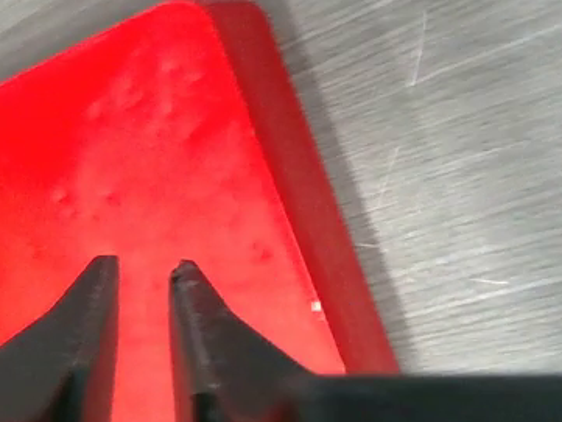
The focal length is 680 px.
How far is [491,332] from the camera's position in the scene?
292 mm

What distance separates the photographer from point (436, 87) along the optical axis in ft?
0.88

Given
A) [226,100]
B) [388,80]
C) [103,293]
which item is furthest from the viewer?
[388,80]

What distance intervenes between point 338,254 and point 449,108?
0.228ft

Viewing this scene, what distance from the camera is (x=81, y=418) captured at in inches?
3.04

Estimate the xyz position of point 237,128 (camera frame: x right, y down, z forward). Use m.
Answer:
(-0.015, -0.027, 0.224)

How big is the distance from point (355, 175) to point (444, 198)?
35 millimetres

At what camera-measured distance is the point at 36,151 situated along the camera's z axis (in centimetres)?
24.5

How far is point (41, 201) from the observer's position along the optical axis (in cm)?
25.0

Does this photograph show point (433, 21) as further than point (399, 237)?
No

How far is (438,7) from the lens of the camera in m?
0.26

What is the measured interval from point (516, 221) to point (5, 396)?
238mm

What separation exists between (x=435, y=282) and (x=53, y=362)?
226 millimetres

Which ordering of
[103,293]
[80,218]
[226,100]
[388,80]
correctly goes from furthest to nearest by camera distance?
[388,80]
[80,218]
[226,100]
[103,293]

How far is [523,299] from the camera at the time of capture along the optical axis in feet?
0.94

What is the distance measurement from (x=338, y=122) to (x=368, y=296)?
7.4 cm

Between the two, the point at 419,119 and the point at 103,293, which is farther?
the point at 419,119

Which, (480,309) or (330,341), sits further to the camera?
(480,309)

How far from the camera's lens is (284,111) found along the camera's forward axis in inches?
10.26

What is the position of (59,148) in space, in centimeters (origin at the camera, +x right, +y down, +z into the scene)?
(-8.3, -2.3, 24.2)

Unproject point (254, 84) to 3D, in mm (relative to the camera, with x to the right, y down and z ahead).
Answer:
(-10, -44, 236)

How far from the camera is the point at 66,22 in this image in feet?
0.98

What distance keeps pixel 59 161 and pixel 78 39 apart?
8.3cm
